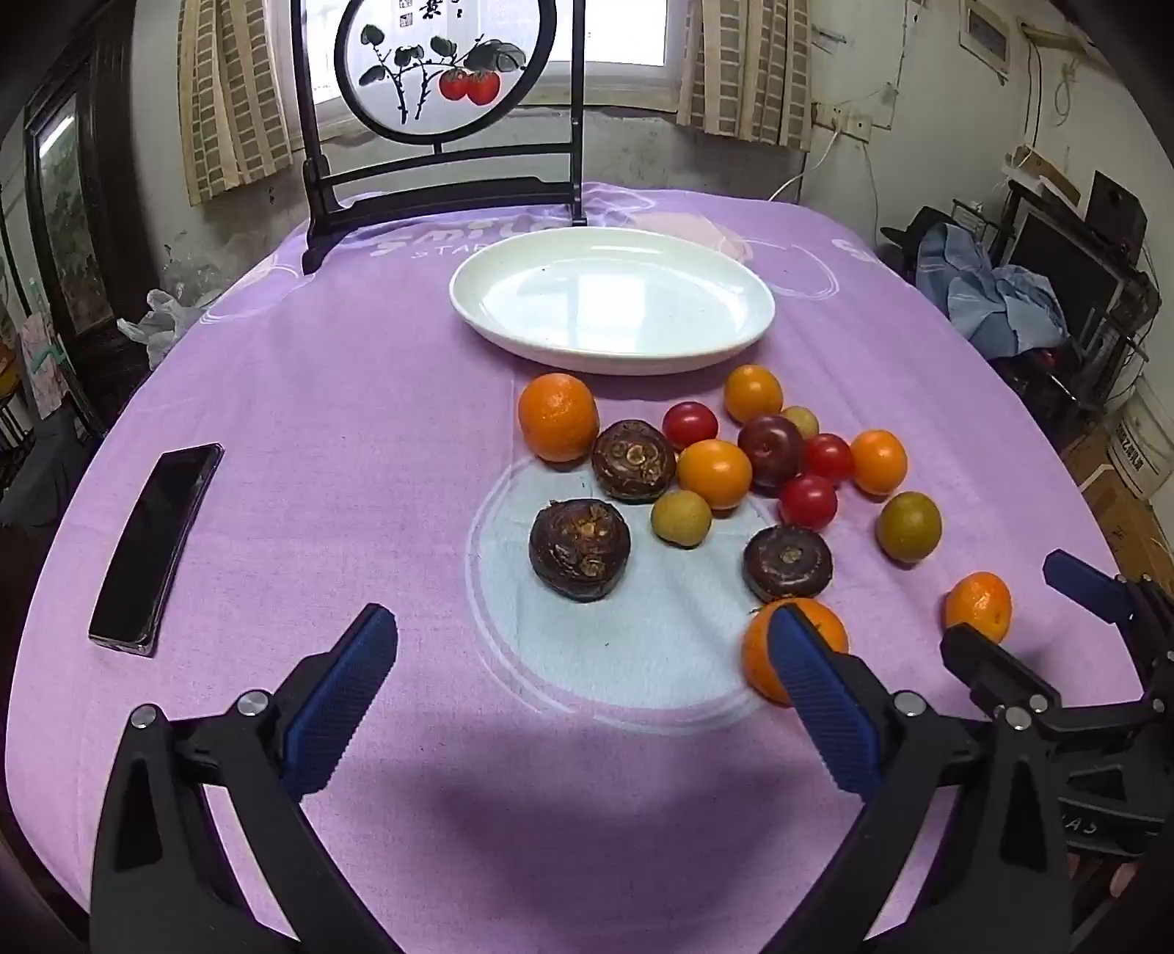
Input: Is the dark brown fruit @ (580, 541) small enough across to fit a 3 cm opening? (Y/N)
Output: N.
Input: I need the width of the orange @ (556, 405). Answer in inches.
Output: 1.5
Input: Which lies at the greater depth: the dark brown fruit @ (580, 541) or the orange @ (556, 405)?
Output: orange
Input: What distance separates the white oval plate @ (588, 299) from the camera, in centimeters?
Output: 35.3
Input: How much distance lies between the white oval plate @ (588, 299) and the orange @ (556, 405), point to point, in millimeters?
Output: 179
